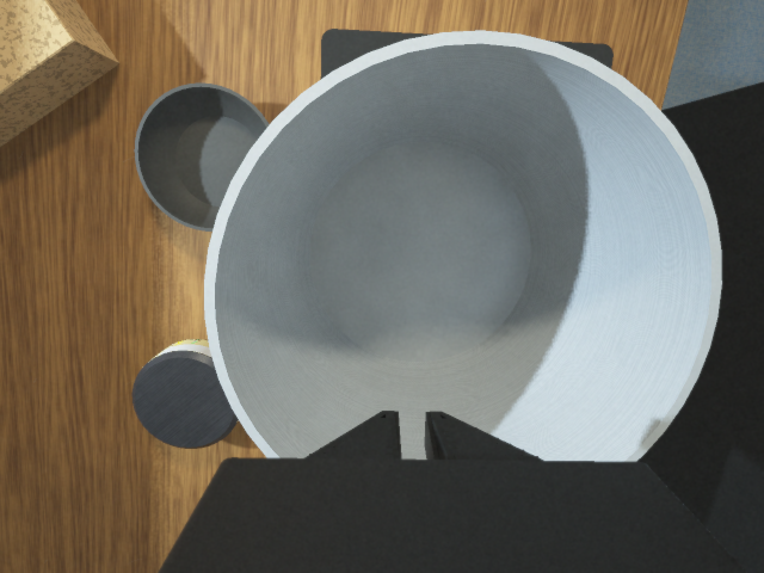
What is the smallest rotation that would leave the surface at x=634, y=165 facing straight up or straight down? approx. 89°
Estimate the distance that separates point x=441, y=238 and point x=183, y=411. approx. 24.6 centimetres
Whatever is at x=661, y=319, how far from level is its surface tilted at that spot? approx. 89°
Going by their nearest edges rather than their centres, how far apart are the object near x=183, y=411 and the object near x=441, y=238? approx. 7.1 centimetres
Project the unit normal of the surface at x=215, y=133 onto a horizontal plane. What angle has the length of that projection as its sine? approx. 0°
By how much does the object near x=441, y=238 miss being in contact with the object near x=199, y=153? approx. 1.9 centimetres
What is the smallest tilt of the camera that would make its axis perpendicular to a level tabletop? approx. 13°
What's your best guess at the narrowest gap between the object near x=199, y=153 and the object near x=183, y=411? approx. 9.4 centimetres
